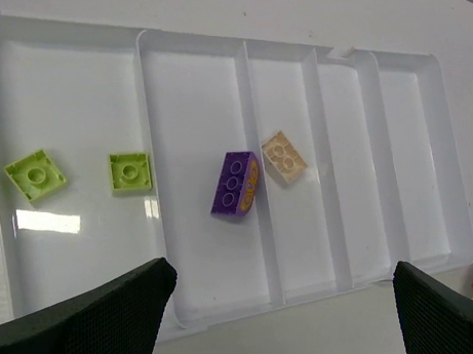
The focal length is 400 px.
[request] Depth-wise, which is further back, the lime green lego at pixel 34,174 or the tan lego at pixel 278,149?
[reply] The tan lego.
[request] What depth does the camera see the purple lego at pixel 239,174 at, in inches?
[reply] 14.9 in.
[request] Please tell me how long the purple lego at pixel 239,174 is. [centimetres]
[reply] 6.1 cm.
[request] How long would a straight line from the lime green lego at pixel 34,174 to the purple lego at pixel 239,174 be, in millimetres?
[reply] 167 mm.
